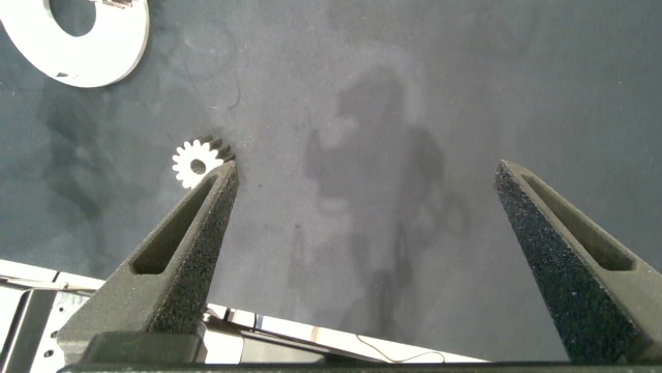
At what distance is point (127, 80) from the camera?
32.4cm

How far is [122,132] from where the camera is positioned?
0.34 m

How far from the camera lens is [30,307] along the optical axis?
46.6 centimetres

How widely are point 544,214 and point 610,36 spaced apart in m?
0.28

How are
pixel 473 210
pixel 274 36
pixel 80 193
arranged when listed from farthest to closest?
pixel 80 193, pixel 473 210, pixel 274 36

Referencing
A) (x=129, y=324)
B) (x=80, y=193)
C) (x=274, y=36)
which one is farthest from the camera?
(x=80, y=193)

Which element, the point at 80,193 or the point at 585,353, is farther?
the point at 80,193

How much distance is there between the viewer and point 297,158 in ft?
1.09

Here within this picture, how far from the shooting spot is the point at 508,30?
0.926 feet

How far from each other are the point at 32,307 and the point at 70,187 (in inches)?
9.41

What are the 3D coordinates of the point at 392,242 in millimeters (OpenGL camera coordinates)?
(59, -58, -351)

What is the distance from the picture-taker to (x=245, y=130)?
32.8cm

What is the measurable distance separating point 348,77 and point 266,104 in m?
0.08

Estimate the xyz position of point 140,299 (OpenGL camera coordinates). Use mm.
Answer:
(-41, -24, -70)

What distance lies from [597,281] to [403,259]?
28.8 centimetres

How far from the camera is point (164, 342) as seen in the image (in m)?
0.06

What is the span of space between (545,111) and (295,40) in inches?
9.16

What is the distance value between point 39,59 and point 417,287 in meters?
0.44

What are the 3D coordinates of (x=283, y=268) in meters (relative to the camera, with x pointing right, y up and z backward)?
(-0.057, -0.090, -0.371)

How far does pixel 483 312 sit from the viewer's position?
14.39 inches

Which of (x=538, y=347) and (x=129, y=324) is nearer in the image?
(x=129, y=324)

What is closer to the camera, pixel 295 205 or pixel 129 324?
pixel 129 324

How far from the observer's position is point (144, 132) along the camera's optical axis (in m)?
0.34
